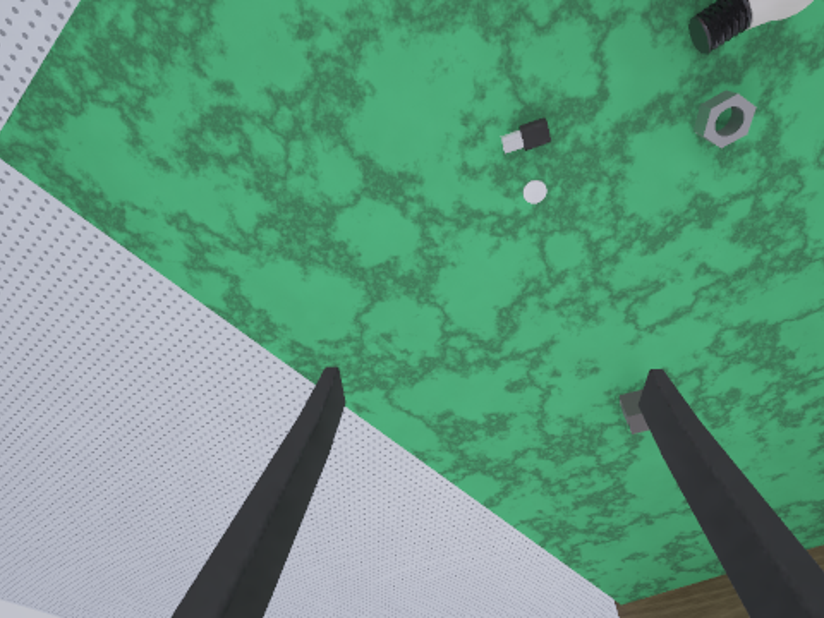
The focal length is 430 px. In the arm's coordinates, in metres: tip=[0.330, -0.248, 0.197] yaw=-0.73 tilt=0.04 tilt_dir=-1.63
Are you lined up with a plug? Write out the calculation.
Plug: at (527, 136)
Spot straight below the gripper: (468, 163)
Offset right in the picture ≈ 0.044 m
Offset up in the picture ≈ 0.024 m
Picture right, in the arm's axes = (cos(yaw), sin(yaw)) = (cos(-0.73), sin(-0.73)) = (0.745, -0.667)
Picture up, in the arm's axes = (-sin(yaw), cos(yaw)) = (0.667, 0.745)
Move = offset right × picture right + offset up × picture up = 0.044 × (0.745, -0.667) + 0.024 × (0.667, 0.745) = (0.049, -0.011) m
New position = tip + move = (0.330, -0.248) + (0.049, -0.011) = (0.379, -0.259) m
Distance to move = √(0.049² + (-0.011)²) = 0.050 m
Lined up (within 0.02 m)? 0.050 ≥ 0.02, so no
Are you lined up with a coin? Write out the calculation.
Coin: at (534, 191)
Spot straight below the gripper: (468, 163)
Offset right in the picture ≈ 0.055 m
Offset up in the picture ≈ -0.021 m
Picture right, in the arm's axes = (cos(yaw), sin(yaw)) = (cos(-0.73), sin(-0.73)) = (0.745, -0.667)
Picture up, in the arm's axes = (-sin(yaw), cos(yaw)) = (0.667, 0.745)
Move = offset right × picture right + offset up × picture up = 0.055 × (0.745, -0.667) + (-0.021) × (0.667, 0.745) = (0.027, -0.052) m
New position = tip + move = (0.330, -0.248) + (0.027, -0.052) = (0.357, -0.300) m
Distance to move = √(0.027² + (-0.052)²) = 0.059 m
Lined up (within 0.02 m)? 0.059 ≥ 0.02, so no
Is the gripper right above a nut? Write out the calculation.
Nut: at (732, 126)
Spot straight below the gripper: (468, 163)
Offset right in the picture ≈ 0.198 m
Offset up in the picture ≈ 0.029 m
Picture right, in the arm's axes = (cos(yaw), sin(yaw)) = (cos(-0.73), sin(-0.73)) = (0.745, -0.667)
Picture up, in the arm's axes = (-sin(yaw), cos(yaw)) = (0.667, 0.745)
Move = offset right × picture right + offset up × picture up = 0.198 × (0.745, -0.667) + 0.029 × (0.667, 0.745) = (0.167, -0.110) m
New position = tip + move = (0.330, -0.248) + (0.167, -0.110) = (0.497, -0.358) m
Distance to move = √(0.167² + (-0.110)²) = 0.200 m
Lined up (within 0.02 m)? 0.200 ≥ 0.02, so no
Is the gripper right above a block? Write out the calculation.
Block: at (632, 411)
Spot straight below the gripper: (468, 163)
Offset right in the picture ≈ 0.185 m
Offset up in the picture ≈ -0.264 m
Picture right, in the arm's axes = (cos(yaw), sin(yaw)) = (cos(-0.73), sin(-0.73)) = (0.745, -0.667)
Picture up, in the arm's axes = (-sin(yaw), cos(yaw)) = (0.667, 0.745)
Move = offset right × picture right + offset up × picture up = 0.185 × (0.745, -0.667) + (-0.264) × (0.667, 0.745) = (-0.038, -0.320) m
New position = tip + move = (0.330, -0.248) + (-0.038, -0.320) = (0.292, -0.568) m
Distance to move = √((-0.038)² + (-0.320)²) = 0.322 m
Lined up (within 0.02 m)? 0.322 ≥ 0.02, so no
